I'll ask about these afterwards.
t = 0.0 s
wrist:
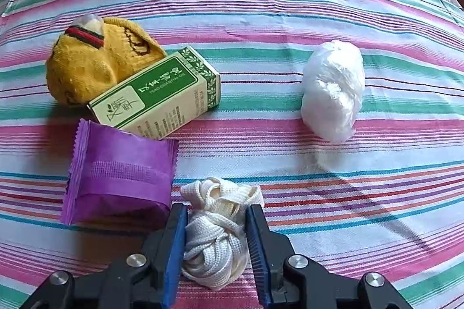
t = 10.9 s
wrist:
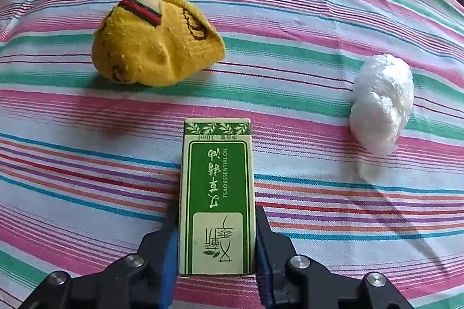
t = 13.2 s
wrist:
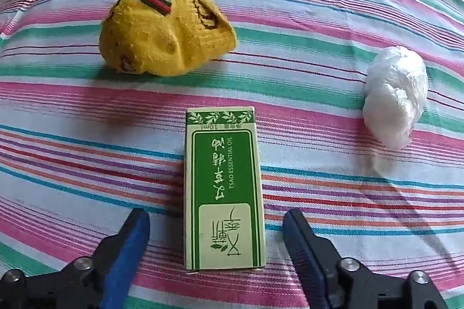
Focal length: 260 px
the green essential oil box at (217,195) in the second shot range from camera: 10.5 centimeters
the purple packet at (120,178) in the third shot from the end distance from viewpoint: 10.9 centimeters
